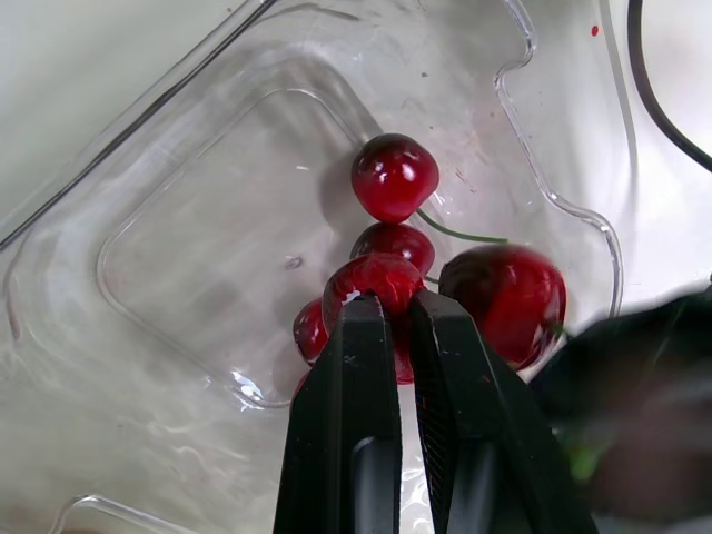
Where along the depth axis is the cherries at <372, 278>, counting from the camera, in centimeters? It's about 10.2 cm away.
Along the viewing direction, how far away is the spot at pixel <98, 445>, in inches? It's about 6.1 in away.
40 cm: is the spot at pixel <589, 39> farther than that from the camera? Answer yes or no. No.
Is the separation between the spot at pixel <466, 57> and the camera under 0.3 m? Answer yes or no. Yes.
